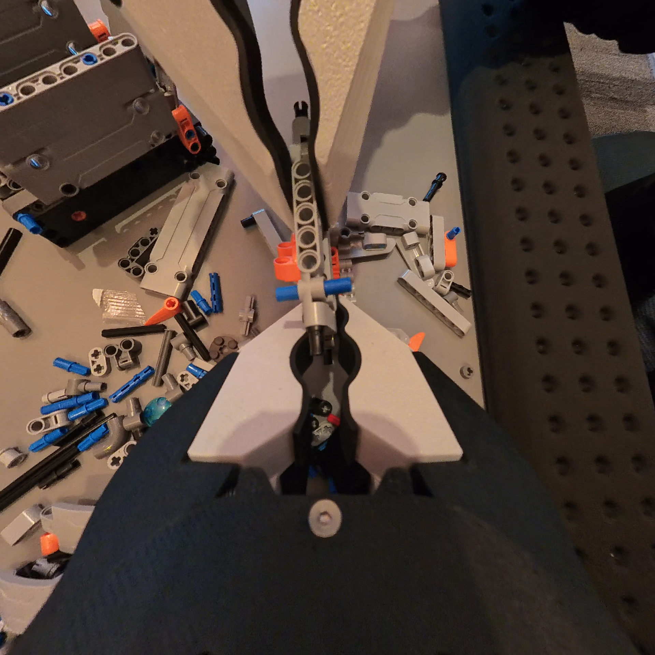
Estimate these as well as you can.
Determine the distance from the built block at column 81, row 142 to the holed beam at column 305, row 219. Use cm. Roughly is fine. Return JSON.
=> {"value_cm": 11}
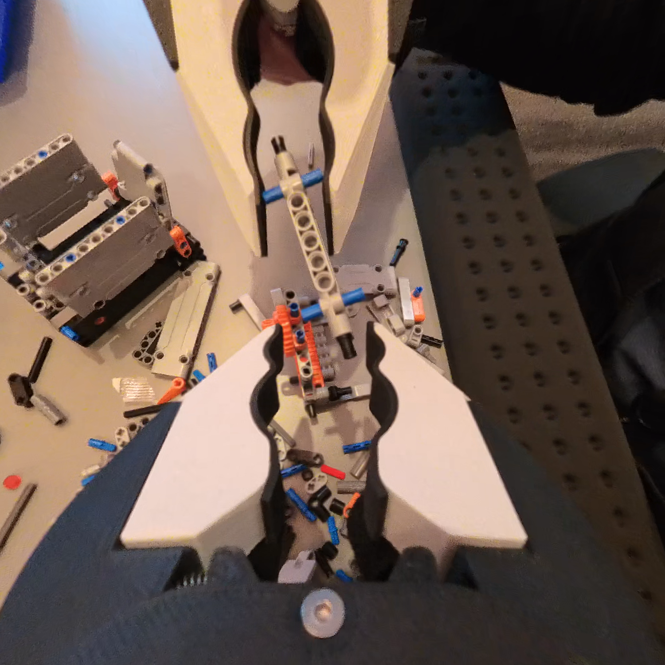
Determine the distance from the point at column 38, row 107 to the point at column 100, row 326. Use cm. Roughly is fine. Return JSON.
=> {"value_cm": 23}
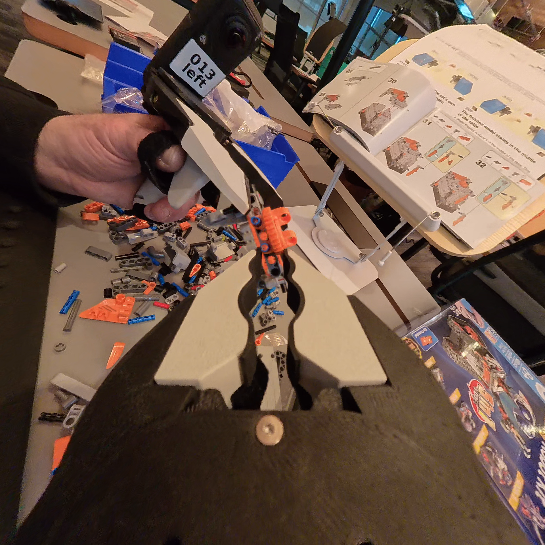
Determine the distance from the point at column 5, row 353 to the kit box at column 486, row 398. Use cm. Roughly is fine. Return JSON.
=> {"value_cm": 51}
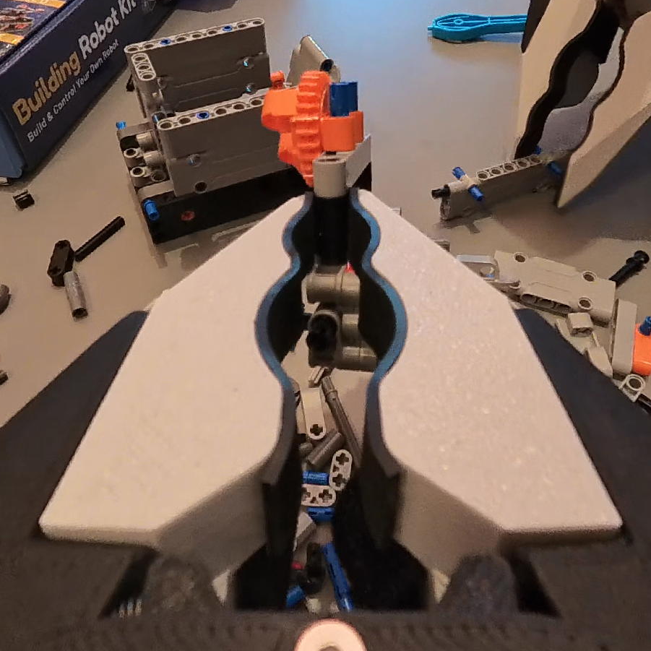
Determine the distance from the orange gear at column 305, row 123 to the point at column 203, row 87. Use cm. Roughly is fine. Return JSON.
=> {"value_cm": 19}
